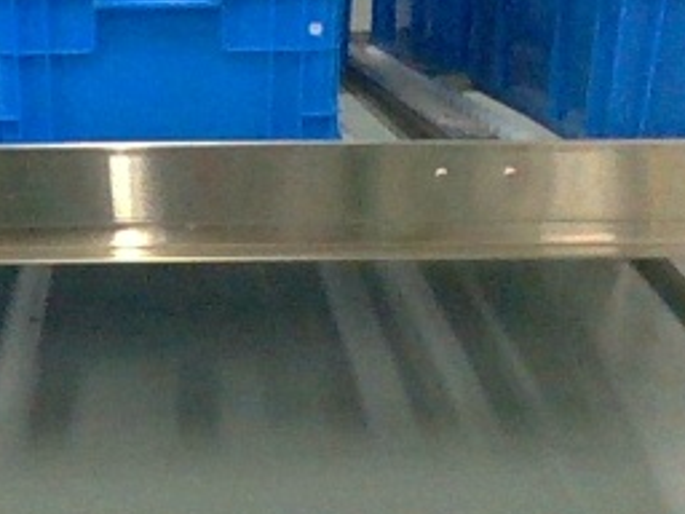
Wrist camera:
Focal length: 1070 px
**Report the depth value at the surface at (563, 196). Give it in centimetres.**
about 96 cm

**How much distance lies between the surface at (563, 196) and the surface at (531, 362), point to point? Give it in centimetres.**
about 42 cm

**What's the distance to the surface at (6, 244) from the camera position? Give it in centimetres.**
about 88 cm

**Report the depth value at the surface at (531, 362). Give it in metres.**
about 1.33 m

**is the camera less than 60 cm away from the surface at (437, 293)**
no

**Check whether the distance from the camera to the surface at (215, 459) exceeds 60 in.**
no

